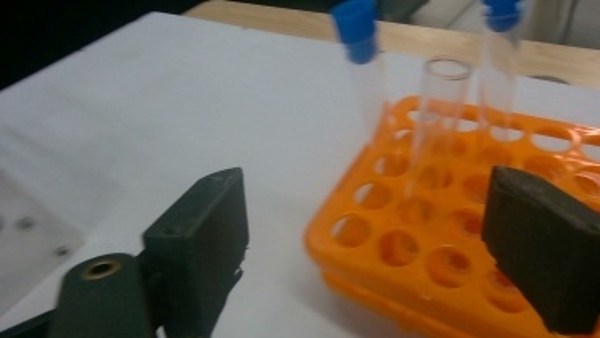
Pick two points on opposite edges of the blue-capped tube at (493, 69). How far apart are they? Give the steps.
Real size ~ 1.4 cm
Opposite edges: (481, 69), (515, 70)
Apparent size = sqrt((515 - 481)**2 + (70 - 69)**2) = 34 px
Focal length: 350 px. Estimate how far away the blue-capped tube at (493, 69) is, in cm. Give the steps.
Depth = focal length * real size / apparent size = 350 * 1.4 / 34 = 14.4 cm
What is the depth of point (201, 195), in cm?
8.4
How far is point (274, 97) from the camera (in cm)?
32.6
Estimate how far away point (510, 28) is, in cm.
13.0
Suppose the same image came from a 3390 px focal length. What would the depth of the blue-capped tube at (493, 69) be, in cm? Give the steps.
Depth = focal length * real size / apparent size = 3390 * 1.4 / 34 = 139.6 cm
